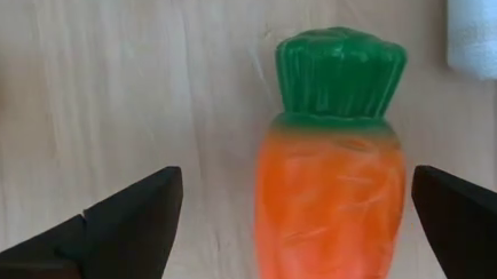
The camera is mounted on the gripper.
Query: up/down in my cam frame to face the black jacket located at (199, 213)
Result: I don't see the black jacket anywhere in the frame.
